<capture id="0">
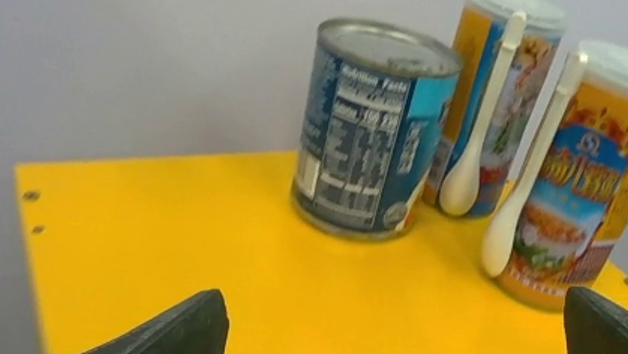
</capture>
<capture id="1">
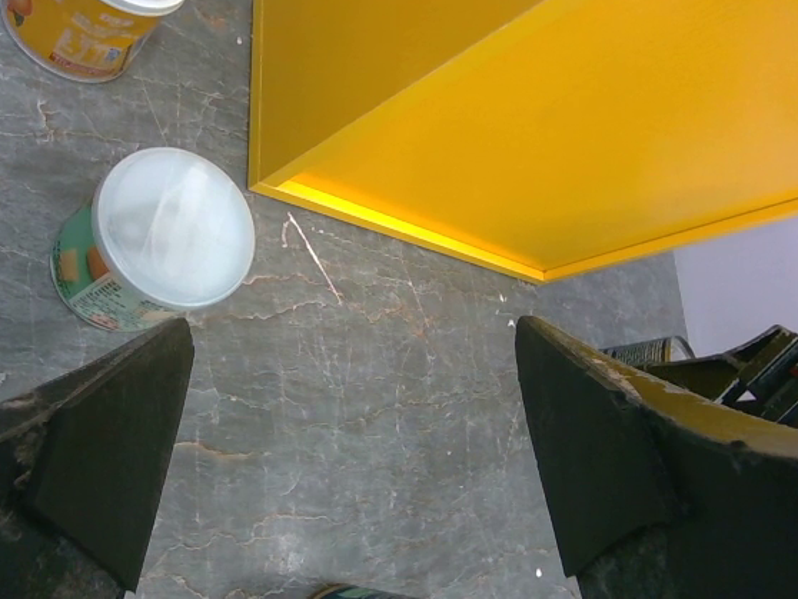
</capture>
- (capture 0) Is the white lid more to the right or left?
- Right
